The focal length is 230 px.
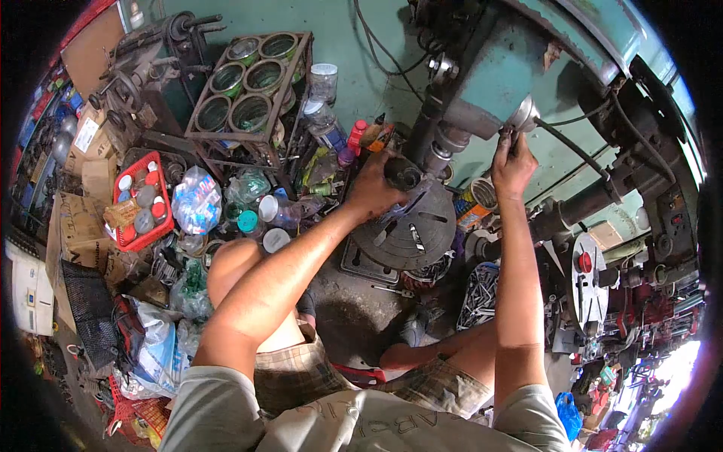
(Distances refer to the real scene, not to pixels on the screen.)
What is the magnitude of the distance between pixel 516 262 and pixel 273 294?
37.9cm

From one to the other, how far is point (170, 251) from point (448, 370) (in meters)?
0.972

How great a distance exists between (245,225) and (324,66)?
23.49 inches

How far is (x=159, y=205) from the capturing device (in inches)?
20.98

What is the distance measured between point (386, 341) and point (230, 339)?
0.681 meters

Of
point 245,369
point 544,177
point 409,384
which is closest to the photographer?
point 245,369

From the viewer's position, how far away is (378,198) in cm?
38.0

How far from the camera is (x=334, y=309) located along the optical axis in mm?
831

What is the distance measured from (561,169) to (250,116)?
1.173 metres

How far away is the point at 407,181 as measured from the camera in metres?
0.434

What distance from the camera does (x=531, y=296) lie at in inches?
11.56

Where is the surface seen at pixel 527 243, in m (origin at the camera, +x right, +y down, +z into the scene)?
(0.288, 0.017, 0.325)

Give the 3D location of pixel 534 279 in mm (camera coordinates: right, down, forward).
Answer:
(296, 78, 306)

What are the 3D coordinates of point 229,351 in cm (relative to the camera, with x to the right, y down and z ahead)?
(-15.2, 13.7, 21.2)

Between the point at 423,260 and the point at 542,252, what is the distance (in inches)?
32.75

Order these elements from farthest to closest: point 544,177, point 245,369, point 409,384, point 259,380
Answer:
point 544,177
point 409,384
point 259,380
point 245,369

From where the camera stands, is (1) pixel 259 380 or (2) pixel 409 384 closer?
(1) pixel 259 380

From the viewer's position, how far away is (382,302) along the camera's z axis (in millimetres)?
861

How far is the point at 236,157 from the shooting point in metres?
0.848

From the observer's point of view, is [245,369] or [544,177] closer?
[245,369]

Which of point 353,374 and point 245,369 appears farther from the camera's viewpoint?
point 353,374

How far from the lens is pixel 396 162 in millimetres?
435

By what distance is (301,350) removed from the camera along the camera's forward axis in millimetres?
386
